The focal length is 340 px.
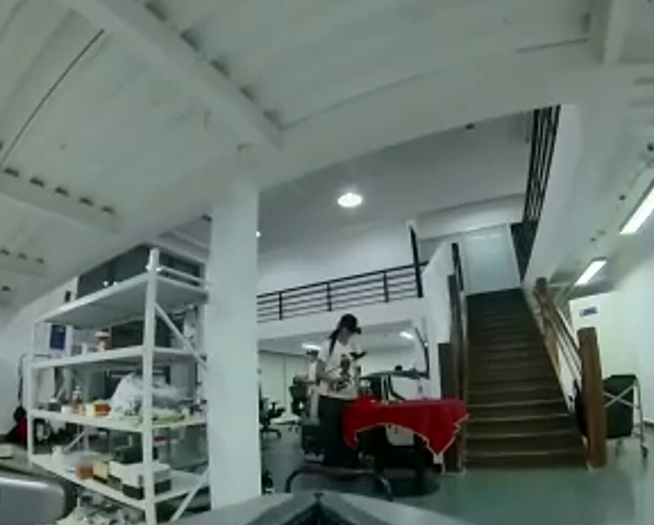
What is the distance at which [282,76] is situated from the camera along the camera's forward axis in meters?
1.896

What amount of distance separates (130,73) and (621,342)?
5.955 metres

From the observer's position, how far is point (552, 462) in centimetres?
248.6

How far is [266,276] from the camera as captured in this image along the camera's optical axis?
916.1cm

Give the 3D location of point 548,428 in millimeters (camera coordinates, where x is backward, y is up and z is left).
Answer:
(-2887, -1610, -2291)

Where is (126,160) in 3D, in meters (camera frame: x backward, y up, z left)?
(-2.412, 0.817, 1.503)

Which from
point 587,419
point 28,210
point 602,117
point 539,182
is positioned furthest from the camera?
point 539,182

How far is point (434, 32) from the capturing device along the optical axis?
1.636 metres

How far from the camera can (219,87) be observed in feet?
5.898

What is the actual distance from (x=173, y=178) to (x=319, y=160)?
1270 mm

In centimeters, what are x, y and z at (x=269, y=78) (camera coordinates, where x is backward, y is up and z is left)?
(-190.6, 106.1, 32.4)

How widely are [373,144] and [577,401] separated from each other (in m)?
3.243

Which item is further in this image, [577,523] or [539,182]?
[539,182]

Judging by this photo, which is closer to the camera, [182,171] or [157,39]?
[157,39]

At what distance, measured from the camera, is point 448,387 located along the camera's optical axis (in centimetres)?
307.5

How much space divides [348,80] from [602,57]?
1380 millimetres

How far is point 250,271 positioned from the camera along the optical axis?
2.293 metres

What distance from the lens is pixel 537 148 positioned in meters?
3.853

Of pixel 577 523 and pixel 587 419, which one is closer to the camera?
pixel 577 523

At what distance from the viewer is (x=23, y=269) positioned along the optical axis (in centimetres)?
367.3

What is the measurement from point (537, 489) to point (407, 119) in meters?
2.726

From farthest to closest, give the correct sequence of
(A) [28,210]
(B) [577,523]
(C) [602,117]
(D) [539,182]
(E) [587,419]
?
(D) [539,182], (A) [28,210], (E) [587,419], (C) [602,117], (B) [577,523]

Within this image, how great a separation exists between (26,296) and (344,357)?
16.378 ft
